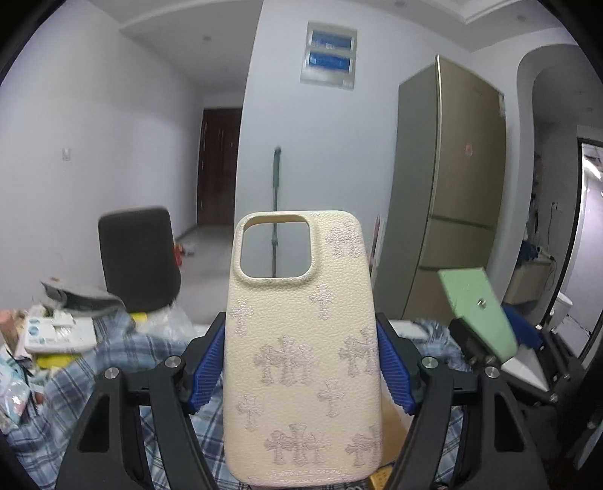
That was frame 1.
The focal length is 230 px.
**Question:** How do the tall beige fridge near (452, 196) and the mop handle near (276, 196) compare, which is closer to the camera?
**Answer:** The tall beige fridge

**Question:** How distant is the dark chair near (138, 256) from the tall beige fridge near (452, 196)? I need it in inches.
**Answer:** About 56.5 inches

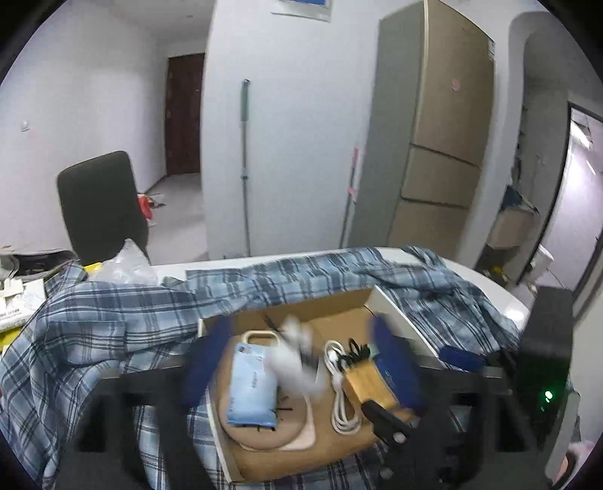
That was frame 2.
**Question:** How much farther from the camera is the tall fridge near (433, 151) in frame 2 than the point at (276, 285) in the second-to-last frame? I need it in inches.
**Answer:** 28.6 inches

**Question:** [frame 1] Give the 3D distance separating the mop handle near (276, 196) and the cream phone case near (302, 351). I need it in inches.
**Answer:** About 50.7 inches

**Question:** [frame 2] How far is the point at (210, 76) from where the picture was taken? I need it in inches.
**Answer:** About 34.7 inches

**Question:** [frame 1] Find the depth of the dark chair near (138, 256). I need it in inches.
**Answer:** About 32.2 inches

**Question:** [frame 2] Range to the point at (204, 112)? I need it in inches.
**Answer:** About 39.0 inches

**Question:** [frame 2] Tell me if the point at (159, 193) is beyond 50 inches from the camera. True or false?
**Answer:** True

